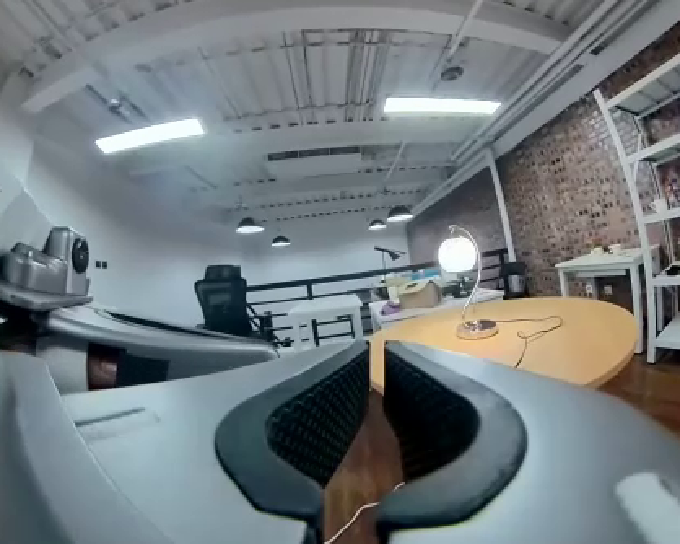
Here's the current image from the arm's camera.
Does pixel (358,230) lie beyond 8 feet of the camera? (yes/no)
=> yes
Would you say the lamp located at (459,251) is behind pixel (521,243), depth-wise, from the camera's view? (yes/no)
=> no
How far away from the viewer does pixel (531,147) sit (feet)? Use a full sentence.
=> From the viewpoint of this photo, pixel (531,147) is 7.4 feet away.
